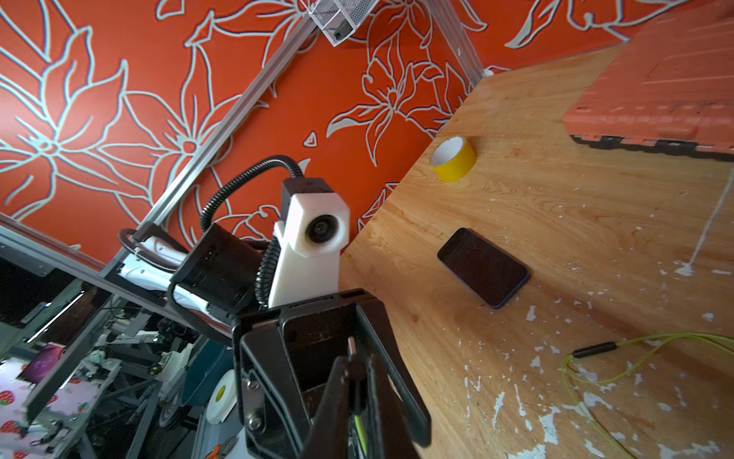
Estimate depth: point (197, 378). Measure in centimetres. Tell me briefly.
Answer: Looking through the camera, point (197, 378) is about 97.7 cm away.
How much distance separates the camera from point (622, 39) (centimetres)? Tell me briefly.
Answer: Measured from the camera, point (622, 39) is 48.0 cm away.
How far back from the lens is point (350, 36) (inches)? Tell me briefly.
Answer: Point (350, 36) appears at a camera distance of 25.7 in.
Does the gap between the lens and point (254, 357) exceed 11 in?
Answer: No.
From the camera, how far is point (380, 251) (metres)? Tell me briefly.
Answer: Along the camera's viewing axis, point (380, 251) is 0.633 m out.
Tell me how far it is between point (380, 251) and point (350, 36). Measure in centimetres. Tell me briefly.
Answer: Between point (380, 251) and point (350, 36), the distance is 51.4 cm.
